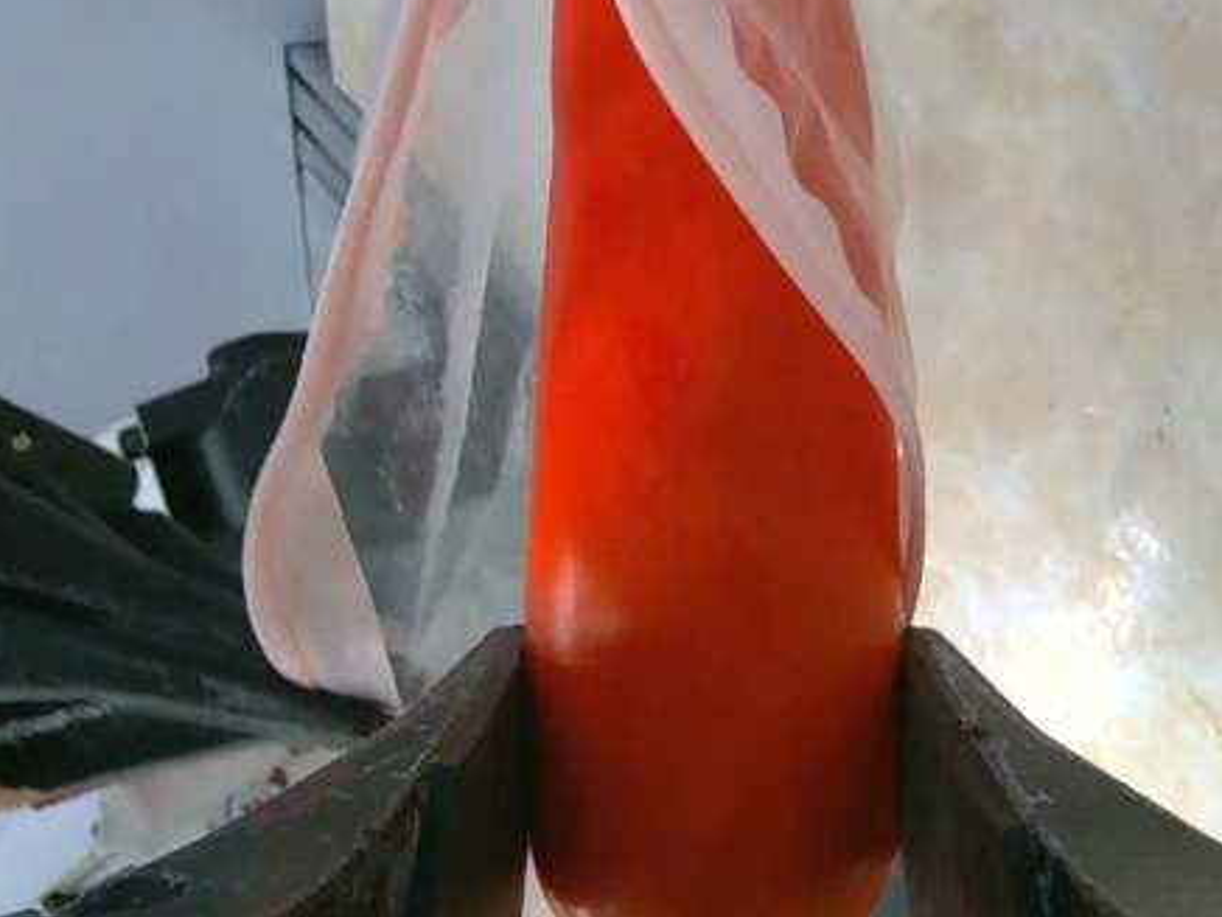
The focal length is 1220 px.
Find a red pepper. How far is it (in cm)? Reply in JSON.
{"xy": [718, 612], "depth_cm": 12.1}
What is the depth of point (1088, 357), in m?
0.271
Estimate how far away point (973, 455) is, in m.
0.312
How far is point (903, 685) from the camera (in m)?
0.132
